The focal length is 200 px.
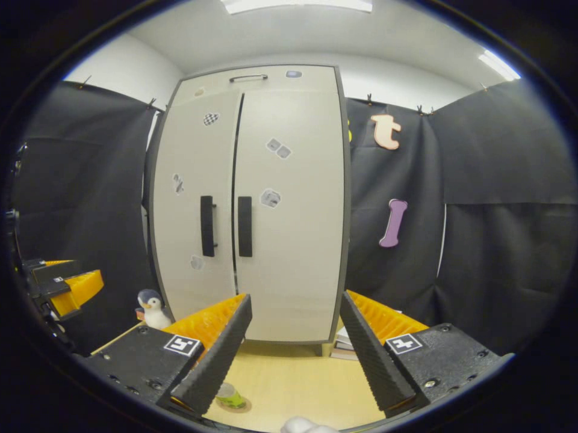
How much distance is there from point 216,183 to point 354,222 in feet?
2.510

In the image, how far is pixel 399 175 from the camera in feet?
3.072

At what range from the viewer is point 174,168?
1.420 ft

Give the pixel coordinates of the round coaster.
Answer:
(247, 405)

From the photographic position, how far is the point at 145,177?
914mm

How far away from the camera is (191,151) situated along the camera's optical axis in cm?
42.8

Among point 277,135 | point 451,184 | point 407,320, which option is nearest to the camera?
point 407,320

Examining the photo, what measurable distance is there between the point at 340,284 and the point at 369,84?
1388 millimetres

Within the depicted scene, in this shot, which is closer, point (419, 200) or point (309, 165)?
point (309, 165)

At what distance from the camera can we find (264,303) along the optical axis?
0.448 metres

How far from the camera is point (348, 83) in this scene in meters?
0.945

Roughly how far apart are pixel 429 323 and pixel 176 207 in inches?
60.90

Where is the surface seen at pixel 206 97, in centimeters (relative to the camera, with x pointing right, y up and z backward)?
(-24.2, 39.7, -42.1)

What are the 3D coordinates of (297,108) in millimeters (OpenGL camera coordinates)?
(20, 307, -410)

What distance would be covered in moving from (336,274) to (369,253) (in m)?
0.630

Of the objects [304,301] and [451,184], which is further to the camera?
[451,184]

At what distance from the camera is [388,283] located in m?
0.965

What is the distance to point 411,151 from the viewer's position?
91.9 centimetres
